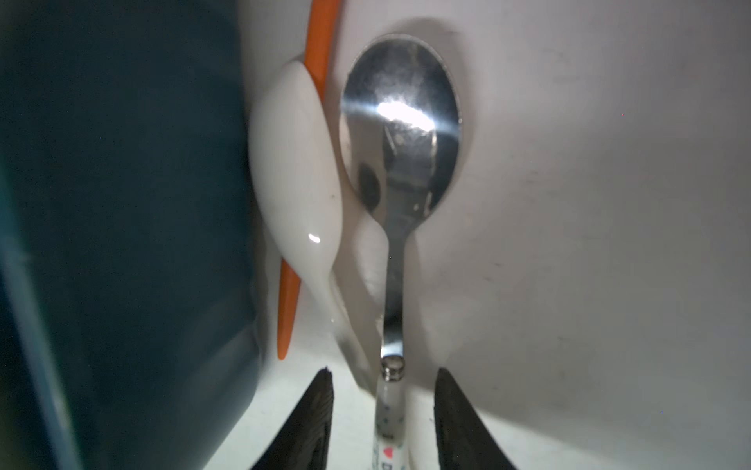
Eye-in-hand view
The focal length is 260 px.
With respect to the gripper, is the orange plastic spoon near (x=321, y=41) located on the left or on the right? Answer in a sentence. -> To bring the tool in line with the orange plastic spoon near (x=321, y=41), nudge it left.
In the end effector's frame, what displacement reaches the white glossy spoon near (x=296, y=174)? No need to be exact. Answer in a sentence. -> Using the gripper's own axes, the move from the fingertips to the white glossy spoon near (x=296, y=174) is 2 centimetres left, 7 centimetres up and 1 centimetre forward.
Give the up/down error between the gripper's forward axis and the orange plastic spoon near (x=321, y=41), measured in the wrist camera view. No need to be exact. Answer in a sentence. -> According to the wrist camera, the orange plastic spoon near (x=321, y=41) sits relative to the claw's center line at 10 centimetres up.
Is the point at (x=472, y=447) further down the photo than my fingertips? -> Yes.
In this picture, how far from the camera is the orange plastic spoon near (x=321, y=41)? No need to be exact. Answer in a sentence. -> From where the picture was taken, the orange plastic spoon near (x=321, y=41) is about 7 centimetres away.
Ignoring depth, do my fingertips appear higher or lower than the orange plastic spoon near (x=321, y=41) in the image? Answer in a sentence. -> In the image, the fingertips appear lower than the orange plastic spoon near (x=321, y=41).
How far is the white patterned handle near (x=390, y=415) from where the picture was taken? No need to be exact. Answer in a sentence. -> The camera sees the white patterned handle near (x=390, y=415) at a depth of 9 centimetres.
